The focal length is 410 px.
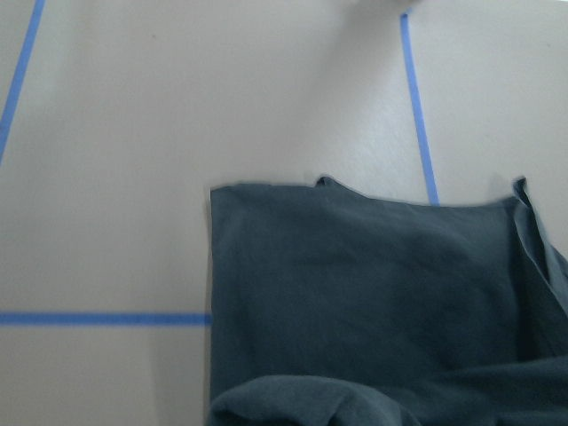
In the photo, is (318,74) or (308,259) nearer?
(308,259)

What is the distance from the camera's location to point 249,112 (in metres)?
0.412

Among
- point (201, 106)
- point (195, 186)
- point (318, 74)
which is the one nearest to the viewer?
point (195, 186)

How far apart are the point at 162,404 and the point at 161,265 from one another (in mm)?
106

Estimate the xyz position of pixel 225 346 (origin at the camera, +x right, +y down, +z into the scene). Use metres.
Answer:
(-0.046, 0.102, 0.321)

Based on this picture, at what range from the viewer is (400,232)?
1.203 feet

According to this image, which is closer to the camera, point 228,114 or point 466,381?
point 466,381

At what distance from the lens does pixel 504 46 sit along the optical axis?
0.487 m

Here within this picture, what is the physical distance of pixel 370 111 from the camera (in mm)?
429

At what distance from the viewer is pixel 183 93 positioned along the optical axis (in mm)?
411

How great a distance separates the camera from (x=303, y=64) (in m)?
0.442

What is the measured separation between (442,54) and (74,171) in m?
0.407

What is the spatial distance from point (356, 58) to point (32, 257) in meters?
0.371

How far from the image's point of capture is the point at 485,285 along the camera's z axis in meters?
0.354

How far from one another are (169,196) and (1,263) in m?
0.141

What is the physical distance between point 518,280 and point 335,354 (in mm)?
175

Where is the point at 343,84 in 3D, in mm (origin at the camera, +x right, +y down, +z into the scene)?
(62, -139, 438)

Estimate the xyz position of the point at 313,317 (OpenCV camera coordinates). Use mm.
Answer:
(24, 82, 333)

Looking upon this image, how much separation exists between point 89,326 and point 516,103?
48.0cm

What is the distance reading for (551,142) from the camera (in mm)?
441

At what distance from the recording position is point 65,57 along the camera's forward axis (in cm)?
41.0

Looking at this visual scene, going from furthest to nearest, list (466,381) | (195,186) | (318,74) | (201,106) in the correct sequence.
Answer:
(318,74), (201,106), (195,186), (466,381)

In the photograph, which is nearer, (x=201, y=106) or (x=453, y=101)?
(x=201, y=106)
